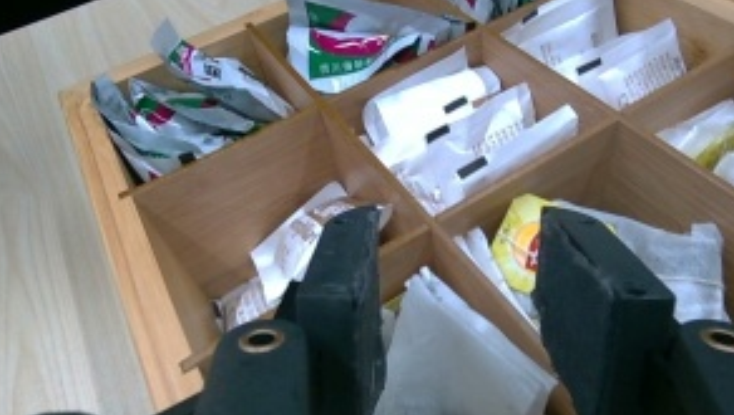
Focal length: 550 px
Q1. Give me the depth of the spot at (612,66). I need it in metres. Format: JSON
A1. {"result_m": 0.195}

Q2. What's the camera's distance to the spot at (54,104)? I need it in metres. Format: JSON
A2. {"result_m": 0.365}

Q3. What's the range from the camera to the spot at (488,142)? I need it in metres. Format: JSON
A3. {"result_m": 0.182}

